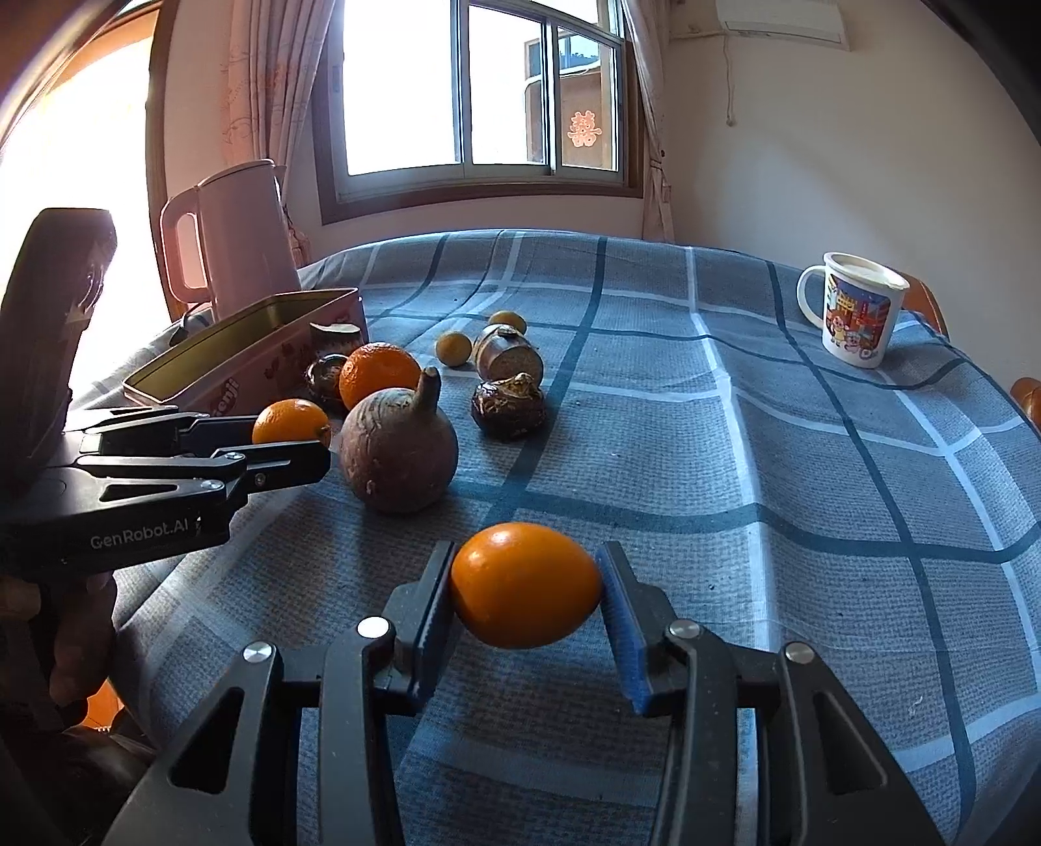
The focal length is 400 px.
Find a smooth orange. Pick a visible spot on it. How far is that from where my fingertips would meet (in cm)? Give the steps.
Where the fingertips would meet: at (528, 558), depth ~ 12.9 cm
Smooth orange: at (526, 586), depth ~ 9.0 cm
Forward = object depth - fingertip depth = 9.0 - 12.9 = -3.9 cm
Right of the fingertips ~ -0.1 cm
Down from the fingertips ~ -0.4 cm
Straight-line distance = sqrt(forward**2 + right**2 + down**2) = sqrt((-3.9)**2 + (-0.1)**2 + (-0.4)**2) = 3.9 cm
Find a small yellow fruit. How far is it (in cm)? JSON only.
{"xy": [453, 345], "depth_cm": 26.4}
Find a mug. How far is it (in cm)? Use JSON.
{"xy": [858, 341], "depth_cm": 27.4}
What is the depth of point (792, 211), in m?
1.61
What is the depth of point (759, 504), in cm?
14.1
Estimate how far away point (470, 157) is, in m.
1.28
